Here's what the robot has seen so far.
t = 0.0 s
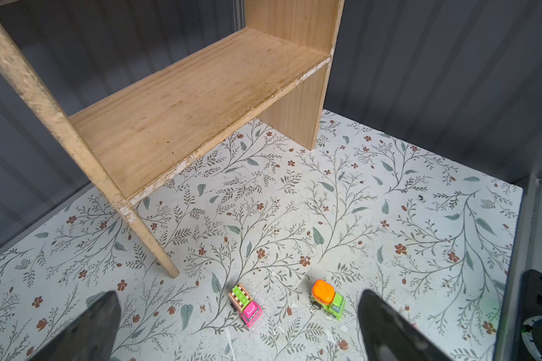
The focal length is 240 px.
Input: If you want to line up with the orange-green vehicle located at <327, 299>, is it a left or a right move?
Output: right
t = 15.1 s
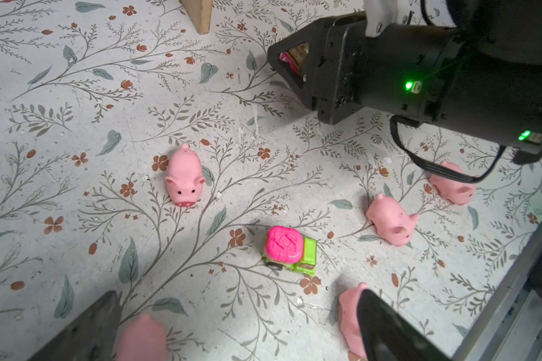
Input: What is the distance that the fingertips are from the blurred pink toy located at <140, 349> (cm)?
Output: 9.9 cm
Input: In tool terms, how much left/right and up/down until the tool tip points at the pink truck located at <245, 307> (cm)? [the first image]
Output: right: 1.3 cm, down: 23.7 cm
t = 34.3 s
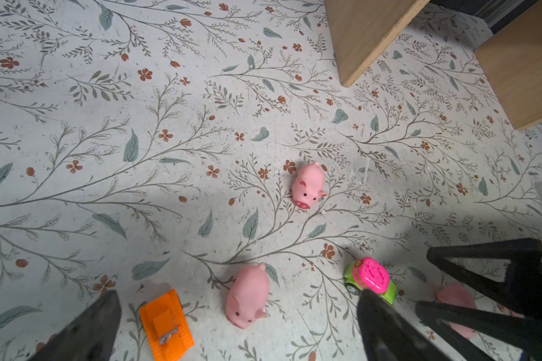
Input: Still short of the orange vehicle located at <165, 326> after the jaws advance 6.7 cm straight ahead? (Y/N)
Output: N
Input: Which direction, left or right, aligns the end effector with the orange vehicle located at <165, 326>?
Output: left
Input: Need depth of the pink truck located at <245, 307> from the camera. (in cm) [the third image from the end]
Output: 34.7 cm
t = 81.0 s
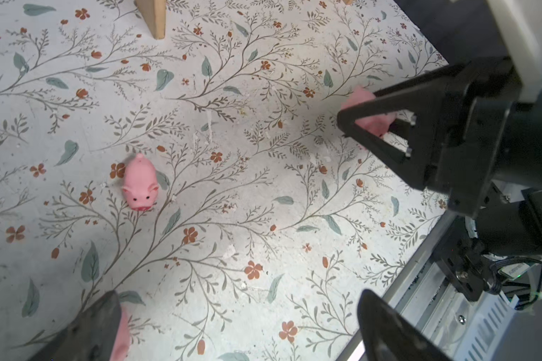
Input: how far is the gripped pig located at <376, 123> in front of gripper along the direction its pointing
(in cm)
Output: 12.9 cm
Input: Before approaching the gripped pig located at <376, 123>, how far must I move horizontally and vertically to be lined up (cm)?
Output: right: 11.6 cm, up: 2.9 cm
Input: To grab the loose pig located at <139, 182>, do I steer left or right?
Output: left
